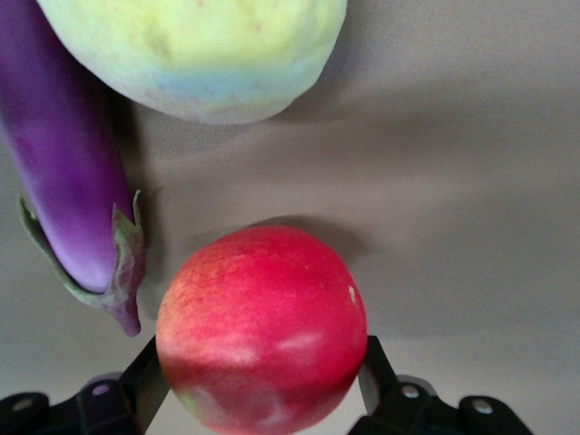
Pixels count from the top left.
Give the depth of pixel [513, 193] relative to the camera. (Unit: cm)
It's 14.3cm away.
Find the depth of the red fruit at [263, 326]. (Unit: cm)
The red fruit at [263, 326] sits about 10.9cm away.
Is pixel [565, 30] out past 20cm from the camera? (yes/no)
No.
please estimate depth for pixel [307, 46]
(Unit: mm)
82mm from the camera.
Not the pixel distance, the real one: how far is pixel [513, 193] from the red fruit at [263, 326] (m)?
Just about 0.115m.
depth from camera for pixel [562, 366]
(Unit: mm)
Approximately 173mm.
